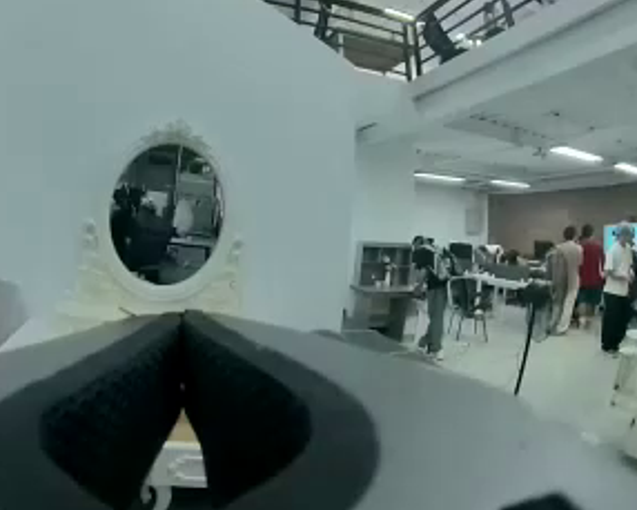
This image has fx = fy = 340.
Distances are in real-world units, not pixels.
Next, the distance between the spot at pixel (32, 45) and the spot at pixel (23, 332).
117cm
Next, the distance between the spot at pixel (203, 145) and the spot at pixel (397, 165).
460cm
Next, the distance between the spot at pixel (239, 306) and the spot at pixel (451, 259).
360cm
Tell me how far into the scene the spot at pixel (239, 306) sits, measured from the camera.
140cm
